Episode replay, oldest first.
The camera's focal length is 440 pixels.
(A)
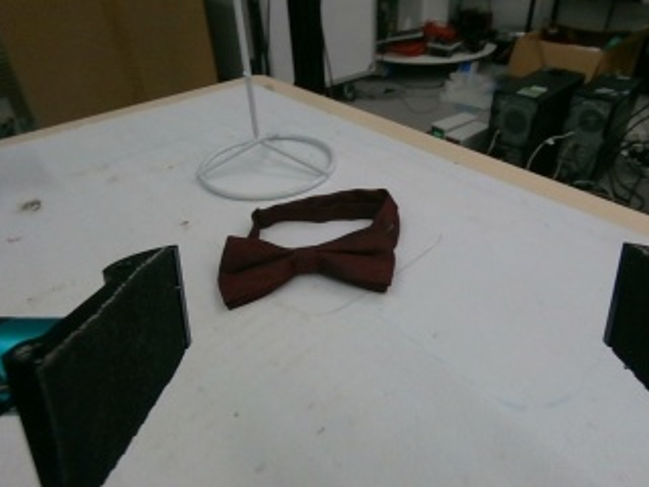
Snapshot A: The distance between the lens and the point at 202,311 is 0.288 meters.
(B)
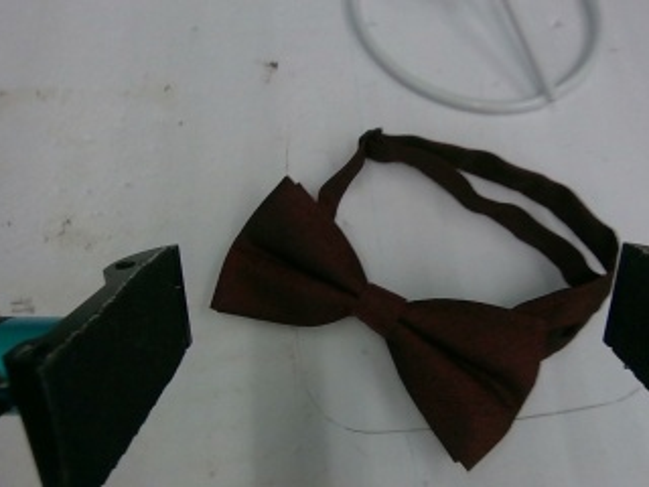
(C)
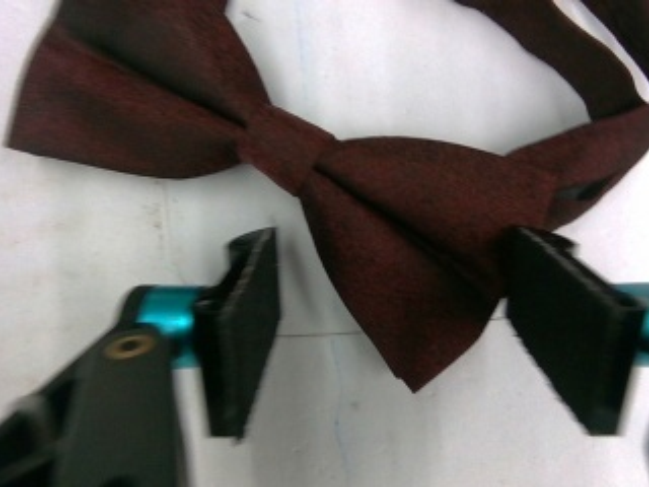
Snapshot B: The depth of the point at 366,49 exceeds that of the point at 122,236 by 0.040 meters.
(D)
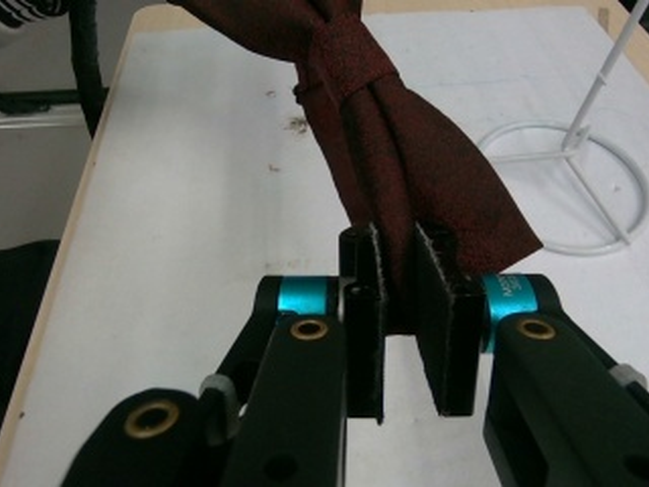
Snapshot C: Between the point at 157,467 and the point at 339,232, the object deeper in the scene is the point at 339,232.
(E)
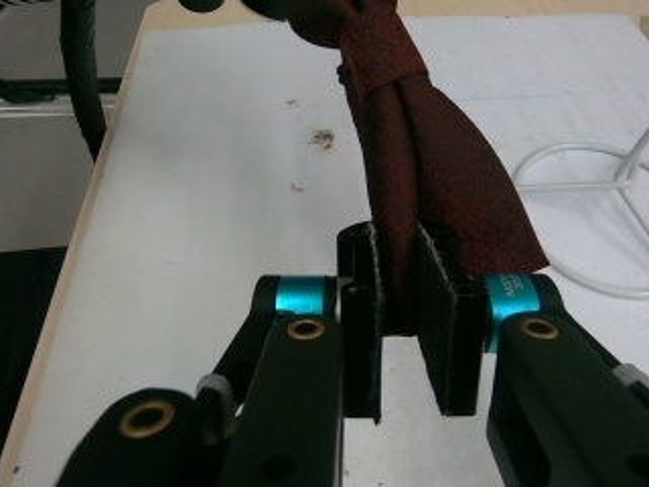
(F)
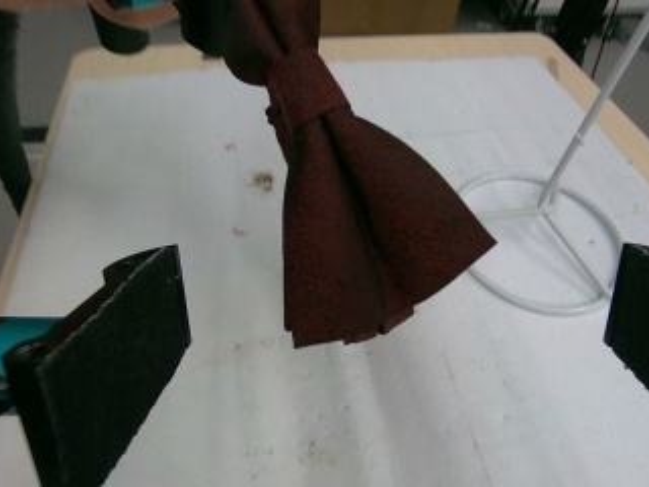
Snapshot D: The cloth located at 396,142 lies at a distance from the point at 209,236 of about 0.233 meters.
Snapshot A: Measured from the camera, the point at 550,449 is 0.197 meters away.
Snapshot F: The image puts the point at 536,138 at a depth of 0.413 meters.
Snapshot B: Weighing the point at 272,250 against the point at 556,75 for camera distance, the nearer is the point at 272,250.
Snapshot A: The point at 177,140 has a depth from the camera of 0.521 meters.
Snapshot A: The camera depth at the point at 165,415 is 0.228 meters.
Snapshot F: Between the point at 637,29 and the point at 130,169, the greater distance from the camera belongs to the point at 130,169.
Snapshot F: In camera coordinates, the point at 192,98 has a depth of 0.433 meters.
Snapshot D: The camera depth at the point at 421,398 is 0.248 meters.
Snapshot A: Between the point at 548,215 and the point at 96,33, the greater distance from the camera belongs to the point at 96,33.
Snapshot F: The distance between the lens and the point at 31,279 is 0.299 meters.
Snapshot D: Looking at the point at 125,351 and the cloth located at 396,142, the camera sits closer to the cloth located at 396,142.
